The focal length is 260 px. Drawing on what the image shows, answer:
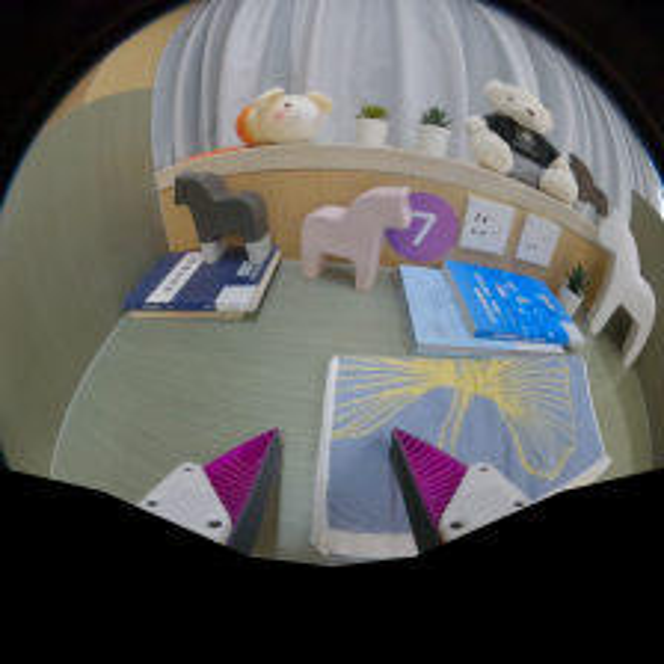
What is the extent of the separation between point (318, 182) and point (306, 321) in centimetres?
20.4

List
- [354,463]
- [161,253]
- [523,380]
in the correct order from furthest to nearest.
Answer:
[161,253] > [523,380] > [354,463]

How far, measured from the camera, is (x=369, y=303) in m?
0.344

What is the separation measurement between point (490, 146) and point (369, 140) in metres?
0.221

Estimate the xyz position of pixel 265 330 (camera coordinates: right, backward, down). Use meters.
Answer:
(-0.080, -0.303, -0.001)

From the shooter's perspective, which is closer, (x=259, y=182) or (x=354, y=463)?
(x=354, y=463)

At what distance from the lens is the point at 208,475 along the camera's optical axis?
0.093m

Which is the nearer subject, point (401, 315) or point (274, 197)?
point (401, 315)

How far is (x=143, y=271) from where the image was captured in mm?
357

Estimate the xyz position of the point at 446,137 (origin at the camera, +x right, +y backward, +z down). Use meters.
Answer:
(0.194, -0.315, -0.330)

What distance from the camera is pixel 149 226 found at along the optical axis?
34.6cm

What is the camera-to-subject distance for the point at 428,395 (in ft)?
0.735

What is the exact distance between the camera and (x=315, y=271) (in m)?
0.370

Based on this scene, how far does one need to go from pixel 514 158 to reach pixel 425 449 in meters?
0.496

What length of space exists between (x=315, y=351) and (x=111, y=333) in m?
0.328

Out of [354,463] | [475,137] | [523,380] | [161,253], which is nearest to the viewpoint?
[354,463]

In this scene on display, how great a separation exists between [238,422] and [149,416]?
104 mm

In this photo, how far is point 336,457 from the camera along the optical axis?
7.19 inches

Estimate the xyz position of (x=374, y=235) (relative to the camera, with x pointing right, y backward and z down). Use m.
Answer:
(0.051, -0.297, -0.116)

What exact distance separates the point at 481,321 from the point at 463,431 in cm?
14.6

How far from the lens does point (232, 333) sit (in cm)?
29.8

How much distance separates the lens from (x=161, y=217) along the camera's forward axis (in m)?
0.373

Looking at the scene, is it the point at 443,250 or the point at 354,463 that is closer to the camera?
the point at 354,463
